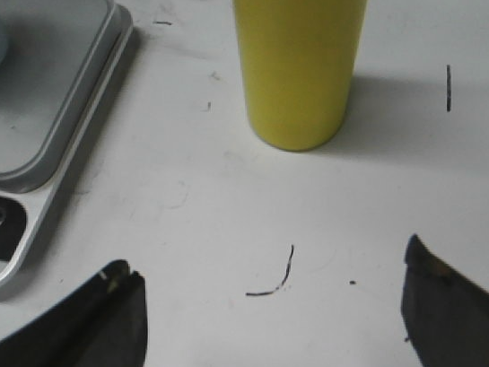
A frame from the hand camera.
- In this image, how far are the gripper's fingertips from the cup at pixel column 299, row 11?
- 4.5 in
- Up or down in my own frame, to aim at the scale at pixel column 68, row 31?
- up
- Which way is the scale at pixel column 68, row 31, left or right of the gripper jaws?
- left
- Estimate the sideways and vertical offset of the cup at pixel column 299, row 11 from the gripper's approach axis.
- right by 0.4 in, up by 2.6 in
